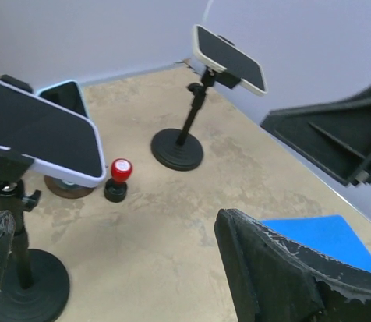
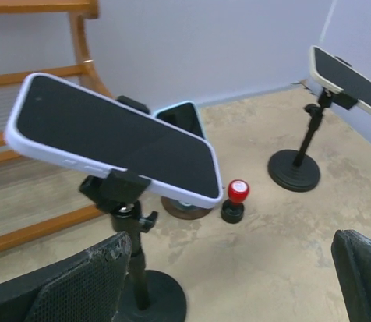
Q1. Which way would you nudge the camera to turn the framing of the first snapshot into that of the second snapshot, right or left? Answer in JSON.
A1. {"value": "left"}

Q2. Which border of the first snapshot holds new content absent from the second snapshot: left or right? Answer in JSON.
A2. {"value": "right"}

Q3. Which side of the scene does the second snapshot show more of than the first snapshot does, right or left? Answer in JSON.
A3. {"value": "left"}

